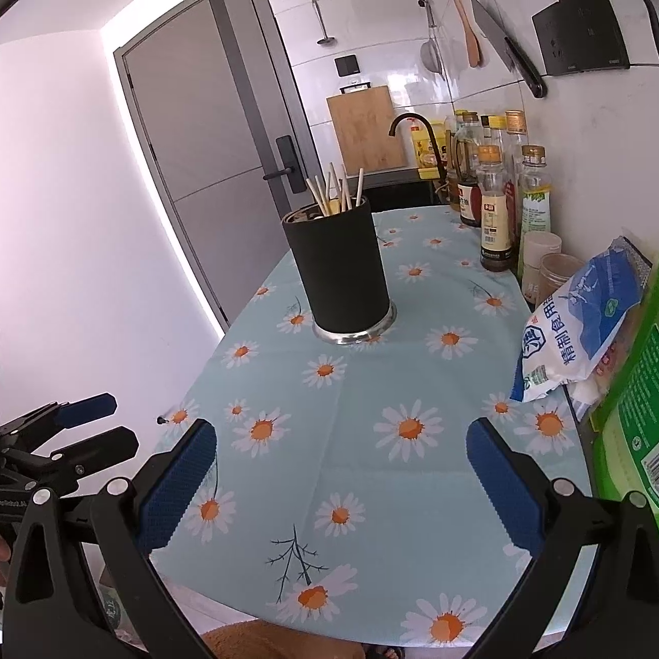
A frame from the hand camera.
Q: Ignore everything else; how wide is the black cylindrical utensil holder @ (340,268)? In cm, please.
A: 10.0 cm
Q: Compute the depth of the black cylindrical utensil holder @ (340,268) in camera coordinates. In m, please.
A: 0.348 m
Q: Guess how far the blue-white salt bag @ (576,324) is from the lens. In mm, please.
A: 231 mm
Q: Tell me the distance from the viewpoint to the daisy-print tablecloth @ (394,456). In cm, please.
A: 25.9 cm
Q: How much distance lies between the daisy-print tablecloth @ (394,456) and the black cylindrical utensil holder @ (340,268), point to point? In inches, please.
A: 8.2 in
